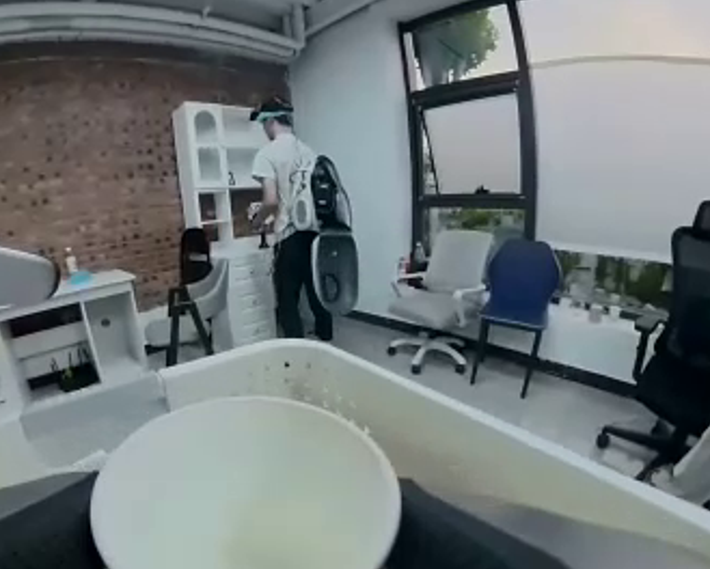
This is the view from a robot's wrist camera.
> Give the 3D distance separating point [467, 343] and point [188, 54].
3.14 metres
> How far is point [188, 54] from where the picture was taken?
2.21 metres
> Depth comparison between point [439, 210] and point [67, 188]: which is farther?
point [439, 210]
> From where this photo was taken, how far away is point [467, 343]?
2.39 metres
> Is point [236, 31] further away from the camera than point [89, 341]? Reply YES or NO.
YES
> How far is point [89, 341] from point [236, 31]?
2.56 metres
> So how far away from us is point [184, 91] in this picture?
2.23 metres
